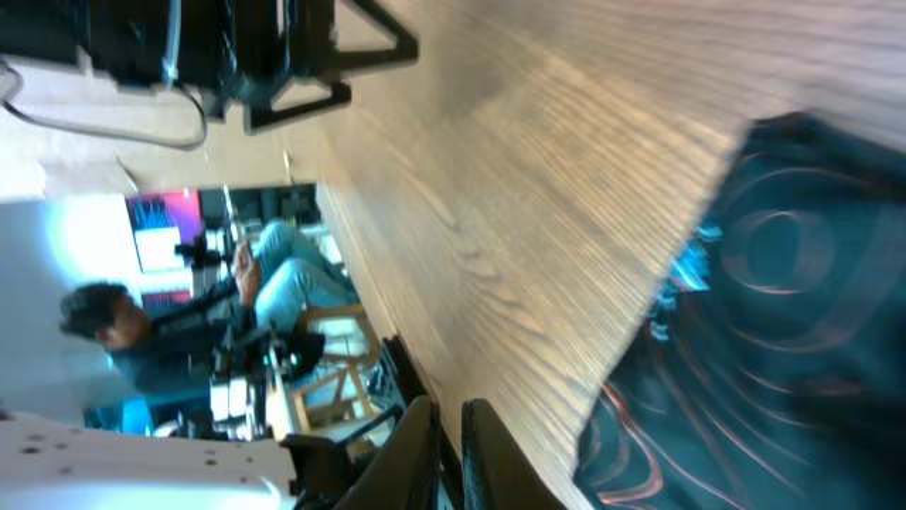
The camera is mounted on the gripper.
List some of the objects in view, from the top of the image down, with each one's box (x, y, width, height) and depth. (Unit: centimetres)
1. dark blue cloth: [575, 113, 331, 396], 15.8 cm
2. computer monitor: [126, 190, 78, 83], 280.4 cm

